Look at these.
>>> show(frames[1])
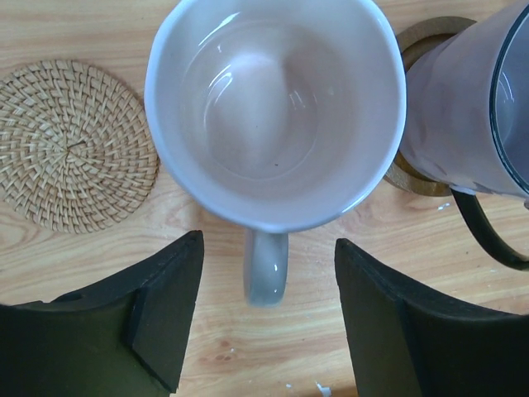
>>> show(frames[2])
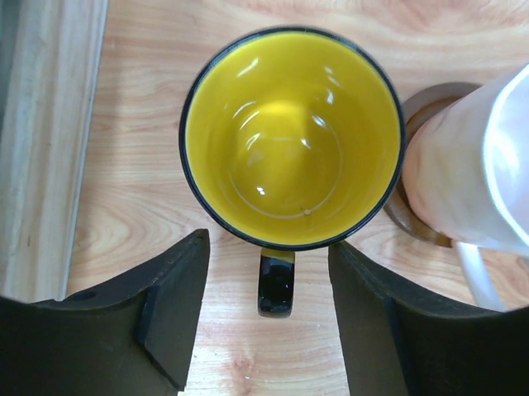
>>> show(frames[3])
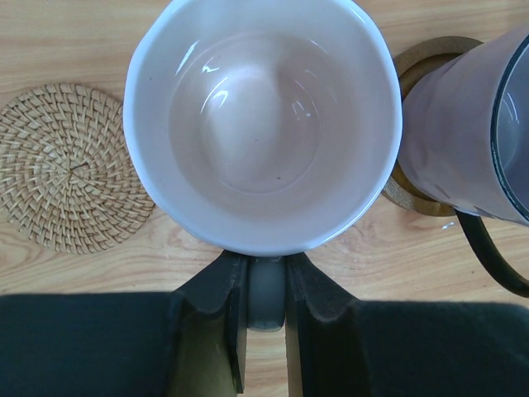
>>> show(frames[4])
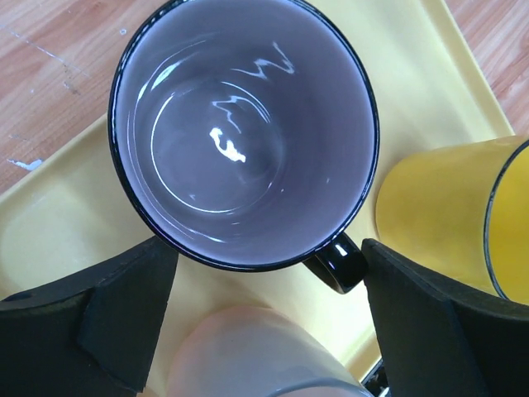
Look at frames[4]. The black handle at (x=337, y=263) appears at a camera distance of 12.6 cm.
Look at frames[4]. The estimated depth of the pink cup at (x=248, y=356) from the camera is 13.0 cm.
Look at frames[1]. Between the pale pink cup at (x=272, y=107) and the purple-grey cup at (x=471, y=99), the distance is 10.4 cm.
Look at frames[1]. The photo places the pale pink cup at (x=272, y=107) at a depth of 19.3 cm.
